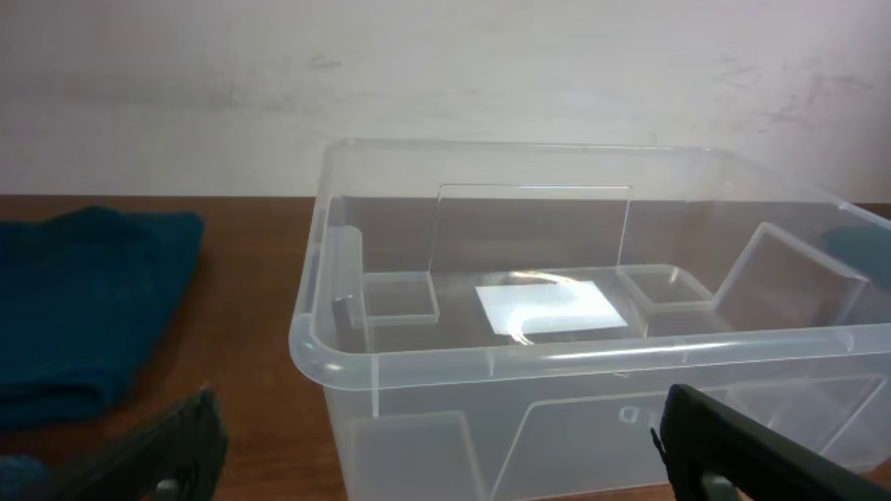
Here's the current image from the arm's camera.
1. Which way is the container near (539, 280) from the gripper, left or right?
right
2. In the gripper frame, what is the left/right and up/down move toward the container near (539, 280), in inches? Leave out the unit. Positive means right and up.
3.6, -6.1
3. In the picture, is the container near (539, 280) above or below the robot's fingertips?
above
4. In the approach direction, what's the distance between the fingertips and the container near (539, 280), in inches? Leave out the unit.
12.9
